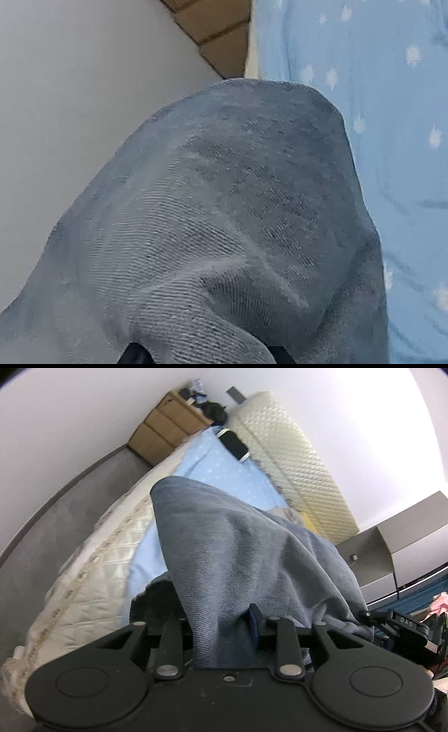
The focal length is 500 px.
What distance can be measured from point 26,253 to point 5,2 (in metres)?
0.576

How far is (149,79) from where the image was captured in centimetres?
140.7

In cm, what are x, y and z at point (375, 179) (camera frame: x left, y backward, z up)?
(-19.7, -63.9, 0.6)

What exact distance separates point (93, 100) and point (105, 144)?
11.6cm

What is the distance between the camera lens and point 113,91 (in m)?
1.277

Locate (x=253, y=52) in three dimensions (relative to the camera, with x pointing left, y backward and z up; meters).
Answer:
(-0.060, -0.988, 0.260)

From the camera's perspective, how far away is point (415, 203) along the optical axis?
1.919 ft

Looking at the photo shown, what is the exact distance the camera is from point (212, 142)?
15.4 centimetres

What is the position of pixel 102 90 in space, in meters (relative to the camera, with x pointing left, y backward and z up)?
(0.305, -1.240, 0.235)

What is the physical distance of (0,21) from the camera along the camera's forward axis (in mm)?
1018

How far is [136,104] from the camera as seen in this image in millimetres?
1336

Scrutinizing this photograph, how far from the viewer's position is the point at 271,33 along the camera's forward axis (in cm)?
96.0

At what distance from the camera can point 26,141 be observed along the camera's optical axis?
1.012 meters

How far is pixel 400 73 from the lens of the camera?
0.709m

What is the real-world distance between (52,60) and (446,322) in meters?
1.000
